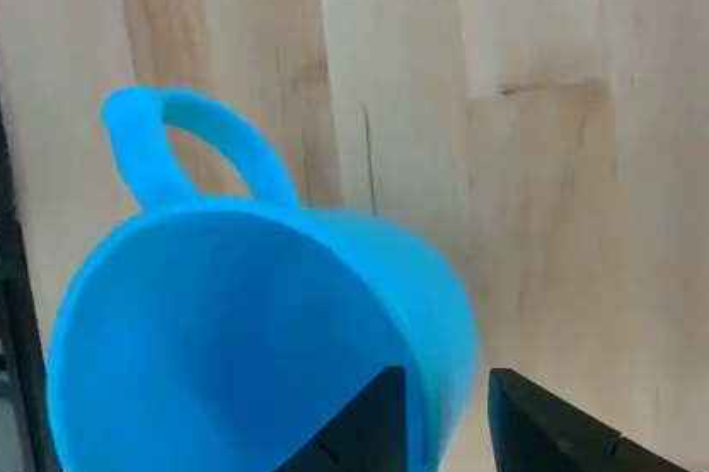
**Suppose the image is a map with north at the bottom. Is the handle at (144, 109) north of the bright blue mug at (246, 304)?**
No

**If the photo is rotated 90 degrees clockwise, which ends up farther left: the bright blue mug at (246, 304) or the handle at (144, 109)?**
The bright blue mug

